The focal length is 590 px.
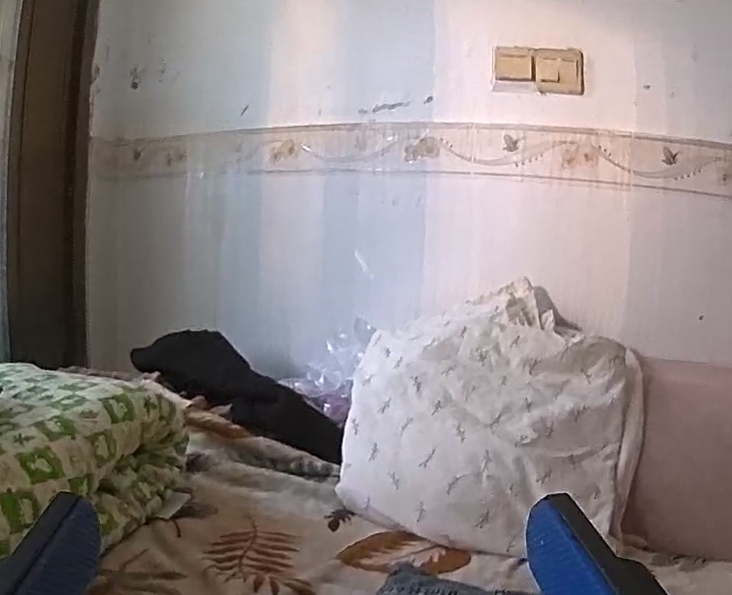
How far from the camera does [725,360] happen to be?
90.3 cm

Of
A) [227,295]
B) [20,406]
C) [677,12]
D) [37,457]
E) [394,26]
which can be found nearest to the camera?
[37,457]

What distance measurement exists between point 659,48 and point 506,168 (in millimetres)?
381

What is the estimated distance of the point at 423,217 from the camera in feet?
3.581

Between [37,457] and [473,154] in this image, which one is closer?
[37,457]

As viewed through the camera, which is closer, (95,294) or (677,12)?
(677,12)

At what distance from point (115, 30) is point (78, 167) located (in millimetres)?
396

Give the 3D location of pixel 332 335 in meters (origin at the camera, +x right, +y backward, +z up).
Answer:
(-0.067, -1.173, -0.076)

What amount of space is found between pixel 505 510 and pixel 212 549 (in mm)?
349

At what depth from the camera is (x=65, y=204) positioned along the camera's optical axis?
1.253 meters

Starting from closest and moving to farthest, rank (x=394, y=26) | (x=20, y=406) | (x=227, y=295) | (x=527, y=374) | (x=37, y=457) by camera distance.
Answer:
(x=37, y=457) → (x=20, y=406) → (x=527, y=374) → (x=394, y=26) → (x=227, y=295)

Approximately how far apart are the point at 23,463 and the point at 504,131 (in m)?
0.926

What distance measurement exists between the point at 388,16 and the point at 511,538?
3.149 feet

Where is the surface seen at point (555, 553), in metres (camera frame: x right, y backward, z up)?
(0.039, -0.105, -0.050)

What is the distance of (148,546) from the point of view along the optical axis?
1.924 feet

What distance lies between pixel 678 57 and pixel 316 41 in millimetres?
718

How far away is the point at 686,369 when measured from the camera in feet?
2.814

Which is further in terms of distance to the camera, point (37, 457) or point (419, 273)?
point (419, 273)

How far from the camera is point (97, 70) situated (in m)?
1.281

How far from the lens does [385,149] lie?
1111 mm

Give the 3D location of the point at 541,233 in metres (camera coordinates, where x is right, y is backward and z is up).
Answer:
(0.315, -1.016, 0.116)

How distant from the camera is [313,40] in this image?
3.743 feet

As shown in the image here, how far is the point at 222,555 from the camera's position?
600mm
